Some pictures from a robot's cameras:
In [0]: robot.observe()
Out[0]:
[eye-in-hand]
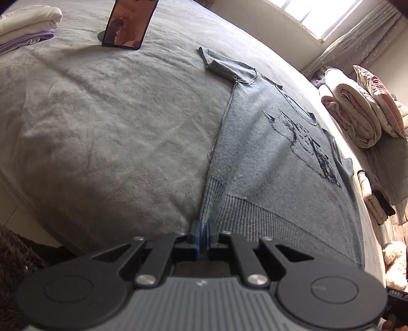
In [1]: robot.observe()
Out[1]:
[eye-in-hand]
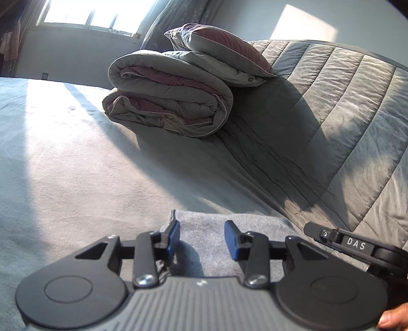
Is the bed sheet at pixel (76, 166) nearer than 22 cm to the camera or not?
No.
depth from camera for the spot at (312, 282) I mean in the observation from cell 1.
Roughly 5.5 cm.
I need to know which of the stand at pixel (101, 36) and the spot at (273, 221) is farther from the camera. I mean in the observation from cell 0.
The stand at pixel (101, 36).
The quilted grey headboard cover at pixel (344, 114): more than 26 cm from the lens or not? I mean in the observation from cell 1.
Yes.
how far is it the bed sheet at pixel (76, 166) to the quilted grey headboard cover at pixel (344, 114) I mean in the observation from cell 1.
Roughly 71.7 cm.
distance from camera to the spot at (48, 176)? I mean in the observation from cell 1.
Roughly 26.6 cm.
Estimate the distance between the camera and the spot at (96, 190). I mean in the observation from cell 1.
Roughly 29.7 cm.
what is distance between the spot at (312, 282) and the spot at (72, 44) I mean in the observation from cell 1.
Roughly 240.8 cm.
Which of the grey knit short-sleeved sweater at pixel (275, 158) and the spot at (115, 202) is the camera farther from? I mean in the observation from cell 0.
The grey knit short-sleeved sweater at pixel (275, 158).
